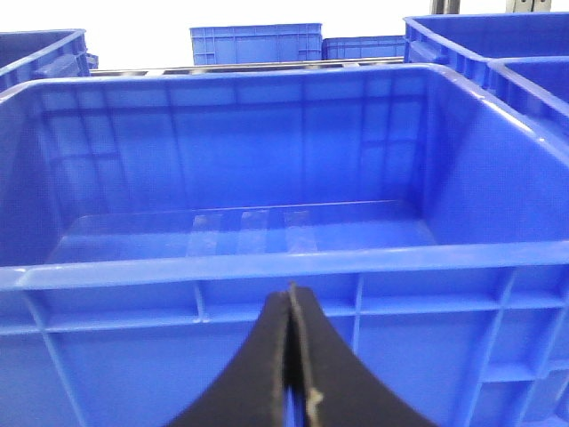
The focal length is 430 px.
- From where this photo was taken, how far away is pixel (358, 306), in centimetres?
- Roughly 18cm.
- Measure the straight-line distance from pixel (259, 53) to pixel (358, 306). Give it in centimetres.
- Around 106cm.
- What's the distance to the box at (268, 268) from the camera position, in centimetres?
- 17cm or so.
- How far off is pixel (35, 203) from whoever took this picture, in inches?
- Somewhere near 16in.
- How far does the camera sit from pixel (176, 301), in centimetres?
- Maybe 18cm.
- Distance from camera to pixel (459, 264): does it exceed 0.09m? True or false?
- True.
